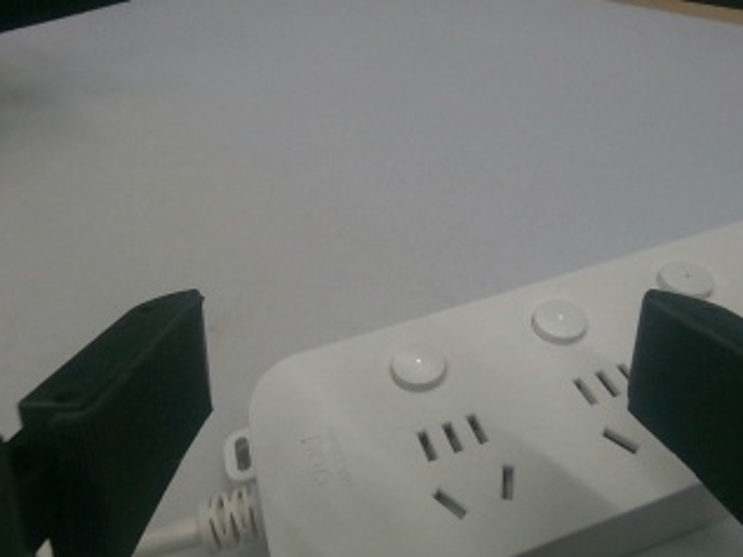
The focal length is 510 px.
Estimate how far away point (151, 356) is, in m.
0.072
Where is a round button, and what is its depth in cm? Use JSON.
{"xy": [558, 318], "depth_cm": 13.6}
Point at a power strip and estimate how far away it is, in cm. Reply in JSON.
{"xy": [454, 447], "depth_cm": 11.4}
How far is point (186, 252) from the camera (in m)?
0.225
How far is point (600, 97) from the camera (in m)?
0.295
